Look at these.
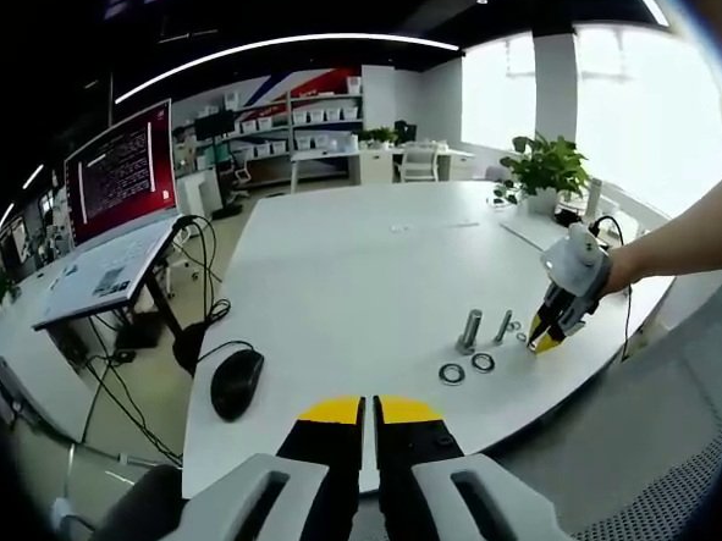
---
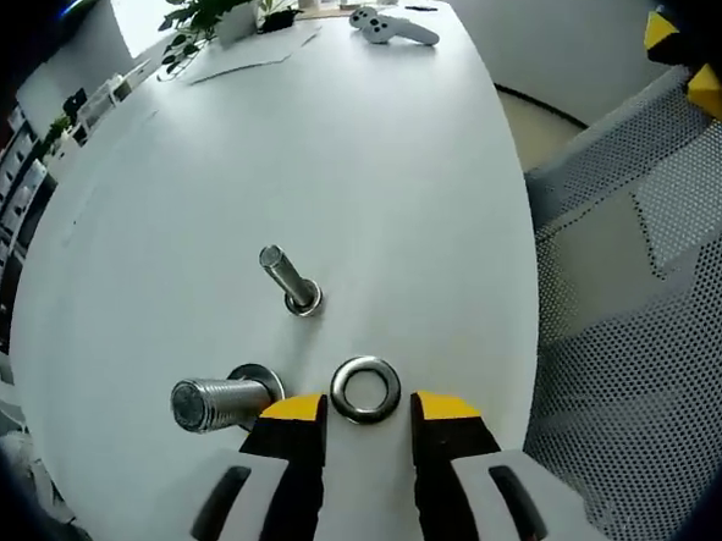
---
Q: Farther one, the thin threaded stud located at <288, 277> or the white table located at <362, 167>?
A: The more distant is the white table.
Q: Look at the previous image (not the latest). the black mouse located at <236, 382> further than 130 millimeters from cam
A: yes
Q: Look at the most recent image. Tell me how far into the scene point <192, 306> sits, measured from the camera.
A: It's 149 millimeters away.
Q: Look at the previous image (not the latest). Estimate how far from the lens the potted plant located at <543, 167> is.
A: Somewhere near 798 millimeters.
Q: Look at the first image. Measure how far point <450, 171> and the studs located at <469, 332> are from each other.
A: About 3254 millimeters, straight-line.
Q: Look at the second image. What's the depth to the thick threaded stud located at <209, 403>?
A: Depth: 65 millimeters.
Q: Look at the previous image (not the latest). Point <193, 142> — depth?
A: The camera is 3577 millimeters from point <193, 142>.
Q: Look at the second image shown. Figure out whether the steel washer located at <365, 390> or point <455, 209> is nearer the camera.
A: The steel washer located at <365, 390> is closer to the camera.
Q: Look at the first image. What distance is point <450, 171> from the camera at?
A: Maybe 3093 millimeters.
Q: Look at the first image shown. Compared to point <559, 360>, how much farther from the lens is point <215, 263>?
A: Around 2056 millimeters deeper.
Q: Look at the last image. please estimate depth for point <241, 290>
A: Estimated at 152 millimeters.
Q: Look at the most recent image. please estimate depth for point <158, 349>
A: Looks like 138 millimeters.
